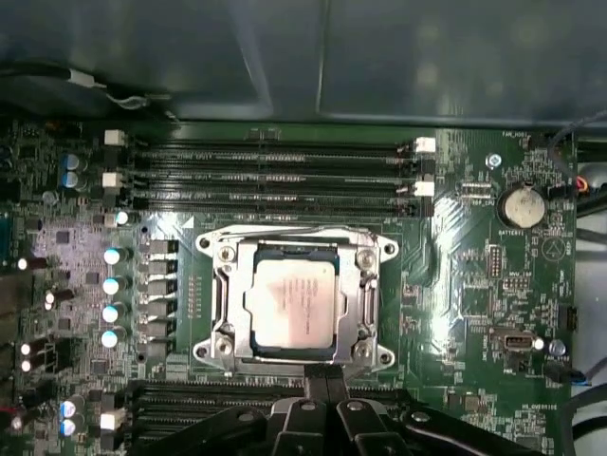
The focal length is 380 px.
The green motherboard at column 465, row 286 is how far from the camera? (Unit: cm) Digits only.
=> 19.2
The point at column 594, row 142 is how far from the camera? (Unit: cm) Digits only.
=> 20.6
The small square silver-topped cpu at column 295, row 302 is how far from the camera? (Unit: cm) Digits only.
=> 18.4
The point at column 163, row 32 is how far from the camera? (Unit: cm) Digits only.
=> 11.6
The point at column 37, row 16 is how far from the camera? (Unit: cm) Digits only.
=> 11.0
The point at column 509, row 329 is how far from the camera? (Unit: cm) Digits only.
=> 19.1
